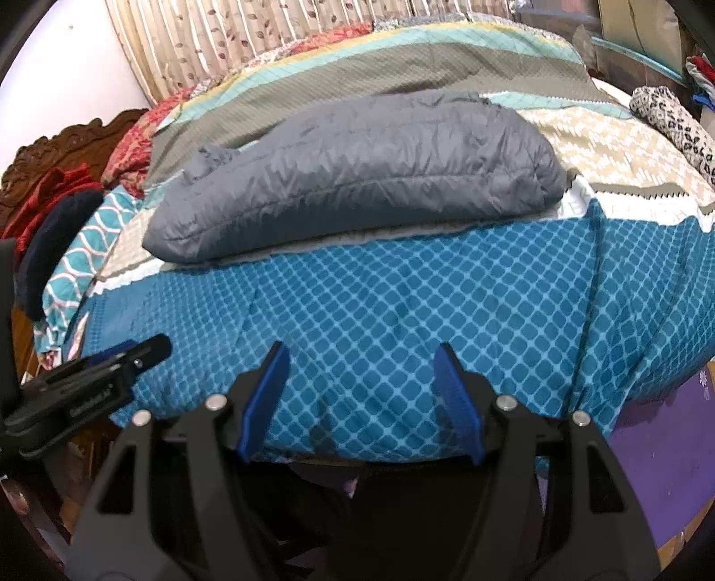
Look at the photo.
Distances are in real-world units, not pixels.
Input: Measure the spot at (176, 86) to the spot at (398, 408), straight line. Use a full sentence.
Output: The segment joining the spot at (176, 86) and the spot at (398, 408) has a length of 180.3 cm.
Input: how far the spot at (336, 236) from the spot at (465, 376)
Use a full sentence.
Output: From the spot at (336, 236) to the spot at (465, 376) it is 19.7 cm.
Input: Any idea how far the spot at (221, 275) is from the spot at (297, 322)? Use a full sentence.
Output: The segment joining the spot at (221, 275) and the spot at (297, 322) has a length of 13.9 cm.
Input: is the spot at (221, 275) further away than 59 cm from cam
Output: Nope.
